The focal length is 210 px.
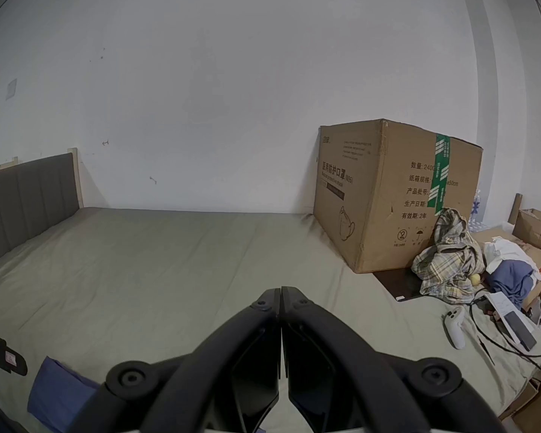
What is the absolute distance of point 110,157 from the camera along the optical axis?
101.6cm

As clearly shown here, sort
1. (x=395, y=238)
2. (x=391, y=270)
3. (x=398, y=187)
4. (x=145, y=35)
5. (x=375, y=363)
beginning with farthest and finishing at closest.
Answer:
(x=145, y=35) > (x=391, y=270) > (x=395, y=238) > (x=398, y=187) > (x=375, y=363)

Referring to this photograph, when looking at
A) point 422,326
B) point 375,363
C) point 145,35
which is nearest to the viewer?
point 375,363

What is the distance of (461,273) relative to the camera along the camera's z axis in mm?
457

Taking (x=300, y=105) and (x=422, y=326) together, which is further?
(x=300, y=105)

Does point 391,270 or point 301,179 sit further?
point 301,179

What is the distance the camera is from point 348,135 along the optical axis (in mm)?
733

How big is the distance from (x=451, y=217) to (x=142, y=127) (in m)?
1.481

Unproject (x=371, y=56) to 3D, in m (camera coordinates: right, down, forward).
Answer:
(0.581, -0.922, 0.910)

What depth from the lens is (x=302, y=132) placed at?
1.065 metres

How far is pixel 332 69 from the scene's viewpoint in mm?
943

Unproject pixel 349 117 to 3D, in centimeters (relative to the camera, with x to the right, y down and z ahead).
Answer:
(43.9, -54.7, 104.7)

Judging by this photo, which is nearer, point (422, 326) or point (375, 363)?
point (375, 363)

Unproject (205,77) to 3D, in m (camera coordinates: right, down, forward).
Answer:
(-0.351, -0.705, 0.921)

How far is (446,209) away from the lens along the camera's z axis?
584 millimetres

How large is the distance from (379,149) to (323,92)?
0.661 metres

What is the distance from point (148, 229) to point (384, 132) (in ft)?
3.277

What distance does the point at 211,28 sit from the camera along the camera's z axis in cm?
81.5

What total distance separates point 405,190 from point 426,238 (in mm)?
233

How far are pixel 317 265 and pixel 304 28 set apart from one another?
3.895 ft

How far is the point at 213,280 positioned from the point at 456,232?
79.5 cm

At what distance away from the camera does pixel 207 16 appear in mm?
781

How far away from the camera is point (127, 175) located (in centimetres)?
106.6
